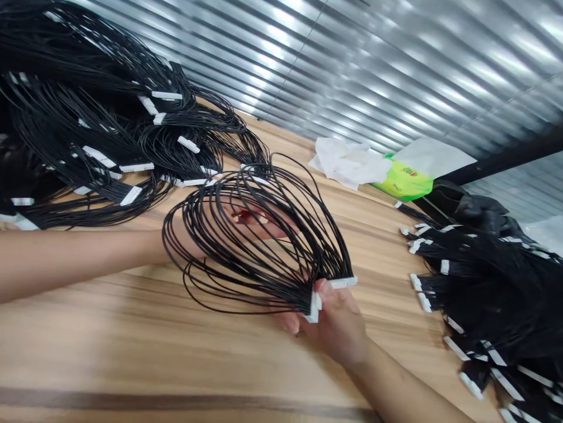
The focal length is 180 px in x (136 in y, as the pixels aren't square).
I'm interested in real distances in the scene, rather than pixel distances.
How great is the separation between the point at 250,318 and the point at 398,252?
301 millimetres

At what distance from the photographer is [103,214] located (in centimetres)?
17.5

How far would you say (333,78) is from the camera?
1889mm

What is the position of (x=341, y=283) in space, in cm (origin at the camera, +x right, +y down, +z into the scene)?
(4.5, 7.3, 15.0)

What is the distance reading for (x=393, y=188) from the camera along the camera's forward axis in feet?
1.453

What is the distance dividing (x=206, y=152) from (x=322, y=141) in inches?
9.46

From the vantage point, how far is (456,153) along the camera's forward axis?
402 millimetres

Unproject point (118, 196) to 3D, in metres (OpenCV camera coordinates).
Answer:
(-0.178, -0.022, 0.179)

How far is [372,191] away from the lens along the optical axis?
1.465ft

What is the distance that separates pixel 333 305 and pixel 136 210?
0.737 feet

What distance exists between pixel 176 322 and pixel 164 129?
27.4cm

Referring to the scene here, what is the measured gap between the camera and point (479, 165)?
533 millimetres

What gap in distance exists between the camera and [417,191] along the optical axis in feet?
1.481

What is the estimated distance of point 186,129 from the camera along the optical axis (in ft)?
0.743

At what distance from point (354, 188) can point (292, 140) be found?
0.638ft

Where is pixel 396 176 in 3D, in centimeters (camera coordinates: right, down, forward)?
(25.3, -10.5, 45.0)

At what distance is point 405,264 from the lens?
1.167 ft

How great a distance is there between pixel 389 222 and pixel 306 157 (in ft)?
0.805
